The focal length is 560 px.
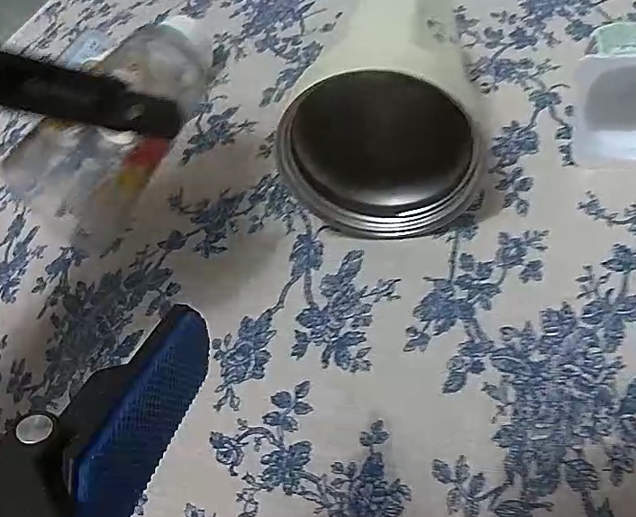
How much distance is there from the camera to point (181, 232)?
12.10 inches

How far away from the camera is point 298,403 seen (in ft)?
0.745

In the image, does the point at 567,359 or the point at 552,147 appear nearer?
the point at 567,359

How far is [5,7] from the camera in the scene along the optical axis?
772 millimetres

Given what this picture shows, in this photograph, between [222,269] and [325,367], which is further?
[222,269]

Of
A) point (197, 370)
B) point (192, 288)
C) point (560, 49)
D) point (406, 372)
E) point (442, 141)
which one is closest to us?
point (197, 370)

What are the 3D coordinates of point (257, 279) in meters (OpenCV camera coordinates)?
(-0.030, 0.011, 0.272)

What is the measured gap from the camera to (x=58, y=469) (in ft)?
0.256

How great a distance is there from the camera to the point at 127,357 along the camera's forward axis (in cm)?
26.7

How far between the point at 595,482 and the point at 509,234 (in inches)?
4.73

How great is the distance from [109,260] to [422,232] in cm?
18.0

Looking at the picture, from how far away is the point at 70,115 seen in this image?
6.75 inches

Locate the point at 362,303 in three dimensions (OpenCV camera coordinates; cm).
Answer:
(1.9, 2.0, 24.7)

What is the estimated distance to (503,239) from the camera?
243mm

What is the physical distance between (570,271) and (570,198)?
0.043 meters

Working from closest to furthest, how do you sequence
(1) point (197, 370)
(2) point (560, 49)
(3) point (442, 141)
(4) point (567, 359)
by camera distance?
(1) point (197, 370), (4) point (567, 359), (3) point (442, 141), (2) point (560, 49)

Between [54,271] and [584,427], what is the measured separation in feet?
0.975

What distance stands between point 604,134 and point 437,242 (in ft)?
0.323

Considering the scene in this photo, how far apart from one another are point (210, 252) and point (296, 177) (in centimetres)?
7.2

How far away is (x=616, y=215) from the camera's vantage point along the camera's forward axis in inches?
9.07

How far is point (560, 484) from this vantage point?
175mm

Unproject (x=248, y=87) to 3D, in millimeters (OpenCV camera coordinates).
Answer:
(-52, -118, 379)

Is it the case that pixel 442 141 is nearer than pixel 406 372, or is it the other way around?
pixel 406 372
